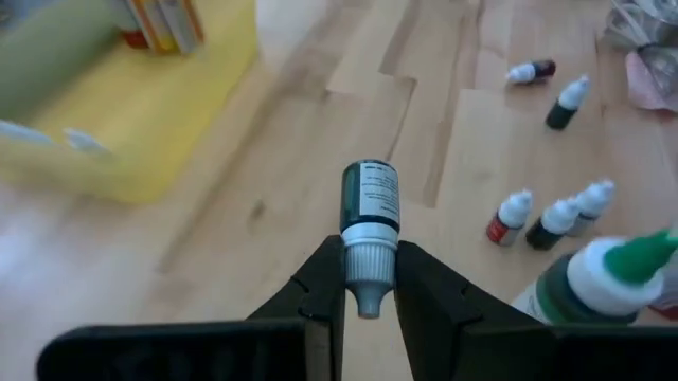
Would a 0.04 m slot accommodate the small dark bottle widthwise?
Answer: yes
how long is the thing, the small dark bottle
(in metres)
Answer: 0.048 m
